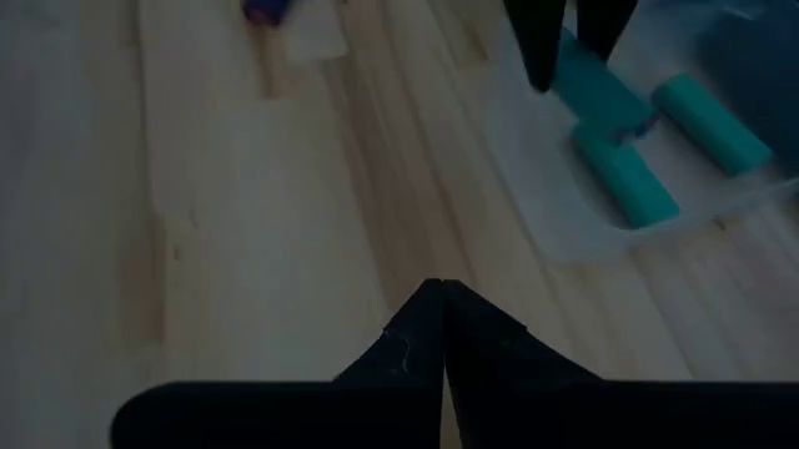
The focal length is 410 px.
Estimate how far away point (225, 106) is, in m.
0.255
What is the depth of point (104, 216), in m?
0.221
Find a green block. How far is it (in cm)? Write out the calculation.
Pixel: (739, 151)
Edge pixels: (666, 82), (754, 167)
Span in the image = √((754 - 666)² + (167 - 82)²) = 122 px
Real span ≈ 7.4 cm
Depth = focal length · real span / span in the image = 410 · 7.4 / 122 = 24.9 cm
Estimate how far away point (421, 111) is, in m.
0.263
